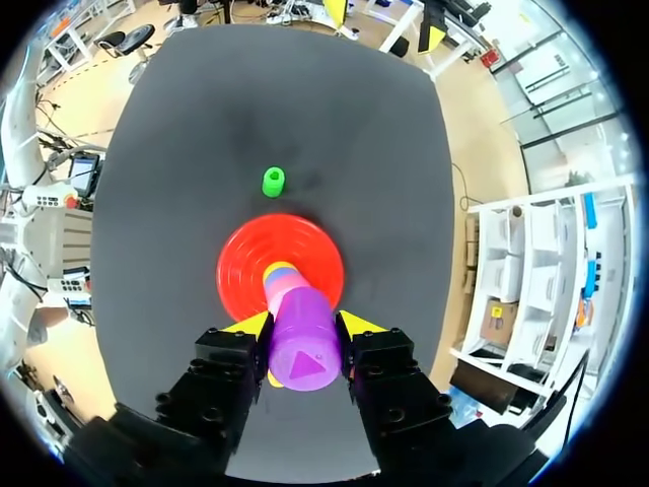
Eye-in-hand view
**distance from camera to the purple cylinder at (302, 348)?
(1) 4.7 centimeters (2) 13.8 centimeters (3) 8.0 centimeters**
3

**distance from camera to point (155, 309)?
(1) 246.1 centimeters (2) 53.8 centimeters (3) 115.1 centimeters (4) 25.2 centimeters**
4

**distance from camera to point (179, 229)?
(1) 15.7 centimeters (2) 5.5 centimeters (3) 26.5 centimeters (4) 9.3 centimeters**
3

